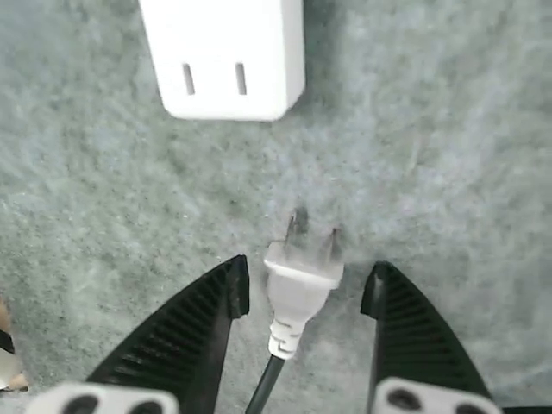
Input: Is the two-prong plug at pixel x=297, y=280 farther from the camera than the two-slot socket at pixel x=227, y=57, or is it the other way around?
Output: two-prong plug
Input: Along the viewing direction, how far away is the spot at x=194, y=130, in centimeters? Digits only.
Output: 11.4
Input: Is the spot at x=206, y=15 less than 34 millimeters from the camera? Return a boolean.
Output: False
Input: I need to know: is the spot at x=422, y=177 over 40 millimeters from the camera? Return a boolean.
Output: True
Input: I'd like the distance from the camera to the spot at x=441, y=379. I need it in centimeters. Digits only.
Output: 8.0
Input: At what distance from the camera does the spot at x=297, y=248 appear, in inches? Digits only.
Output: 5.0
